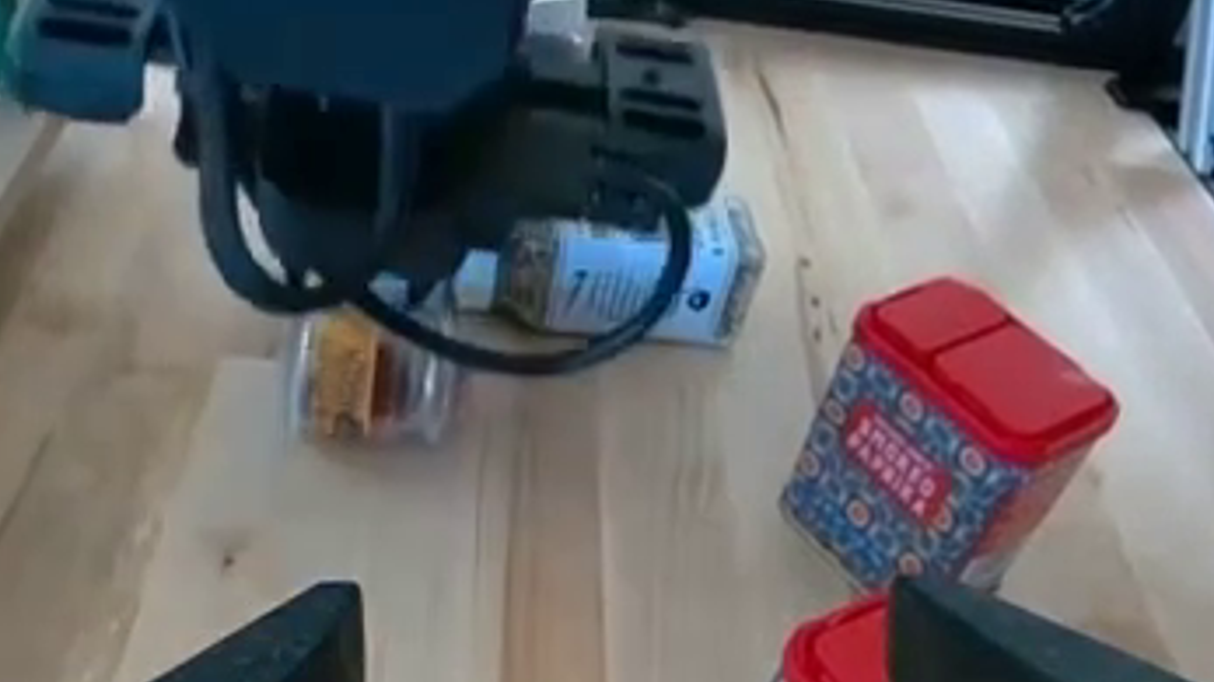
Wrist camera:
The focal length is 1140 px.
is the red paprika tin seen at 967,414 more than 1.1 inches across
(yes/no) yes
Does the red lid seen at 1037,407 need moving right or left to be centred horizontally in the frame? left
